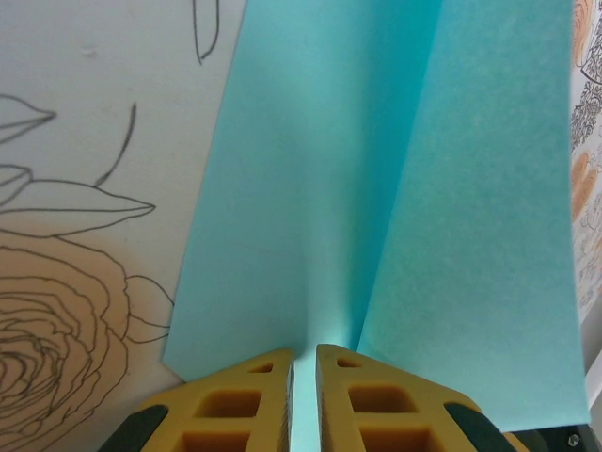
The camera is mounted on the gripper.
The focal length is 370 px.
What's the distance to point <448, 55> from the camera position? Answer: ~8 centimeters
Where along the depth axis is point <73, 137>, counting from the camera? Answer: ~5 centimeters
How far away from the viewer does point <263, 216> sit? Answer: ~7 centimeters
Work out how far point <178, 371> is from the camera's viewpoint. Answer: ~7 centimeters
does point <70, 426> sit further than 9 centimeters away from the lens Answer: No
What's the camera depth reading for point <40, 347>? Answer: ~5 centimeters
